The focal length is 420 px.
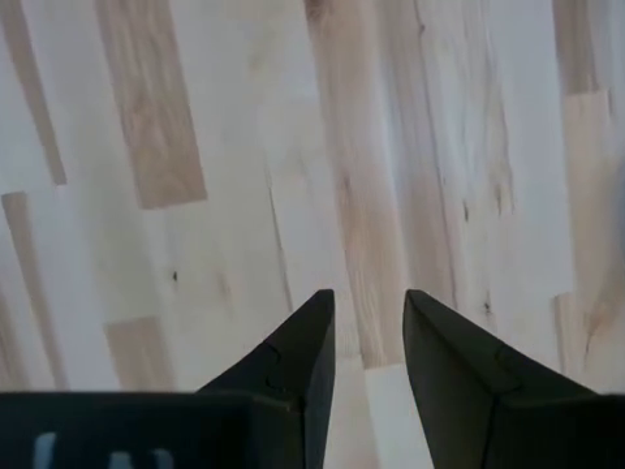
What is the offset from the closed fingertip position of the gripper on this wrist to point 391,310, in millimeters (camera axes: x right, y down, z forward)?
(44, 39, 210)

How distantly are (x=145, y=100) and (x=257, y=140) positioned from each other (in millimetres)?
76

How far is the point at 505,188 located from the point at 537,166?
29 millimetres

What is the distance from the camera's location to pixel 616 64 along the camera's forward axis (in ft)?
0.990

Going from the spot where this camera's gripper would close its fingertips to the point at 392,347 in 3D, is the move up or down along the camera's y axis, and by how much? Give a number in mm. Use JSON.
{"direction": "down", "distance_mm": 67}

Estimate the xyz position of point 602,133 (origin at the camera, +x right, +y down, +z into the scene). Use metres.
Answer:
(0.219, -0.076, 0.309)

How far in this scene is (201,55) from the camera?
28.1cm

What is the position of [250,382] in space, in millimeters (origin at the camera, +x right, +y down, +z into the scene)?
(-9, 21, 62)

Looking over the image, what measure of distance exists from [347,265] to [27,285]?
219 millimetres

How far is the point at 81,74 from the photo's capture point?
277 millimetres

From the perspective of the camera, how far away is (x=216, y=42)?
11.05 inches

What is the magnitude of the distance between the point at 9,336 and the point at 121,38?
21.5 cm

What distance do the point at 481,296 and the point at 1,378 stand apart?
351 mm

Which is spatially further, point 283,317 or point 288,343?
point 283,317

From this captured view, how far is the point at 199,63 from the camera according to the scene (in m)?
0.282

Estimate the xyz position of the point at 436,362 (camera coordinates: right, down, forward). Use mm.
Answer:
(23, 24, 79)

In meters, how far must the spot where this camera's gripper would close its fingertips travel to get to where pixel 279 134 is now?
0.207

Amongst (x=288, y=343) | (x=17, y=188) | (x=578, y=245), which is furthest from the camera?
(x=578, y=245)

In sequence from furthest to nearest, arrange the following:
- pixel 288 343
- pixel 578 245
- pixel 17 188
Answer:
pixel 578 245 > pixel 17 188 > pixel 288 343

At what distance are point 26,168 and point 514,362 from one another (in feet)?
1.030

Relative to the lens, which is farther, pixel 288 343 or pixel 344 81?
pixel 344 81

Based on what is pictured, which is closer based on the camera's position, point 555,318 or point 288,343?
point 288,343

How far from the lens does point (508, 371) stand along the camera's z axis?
6.3 cm

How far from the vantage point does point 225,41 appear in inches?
11.07

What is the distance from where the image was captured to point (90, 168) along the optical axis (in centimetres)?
28.6

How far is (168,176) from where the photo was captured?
291 millimetres

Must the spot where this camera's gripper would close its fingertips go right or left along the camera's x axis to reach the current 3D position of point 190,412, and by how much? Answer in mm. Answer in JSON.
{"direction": "left", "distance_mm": 26}
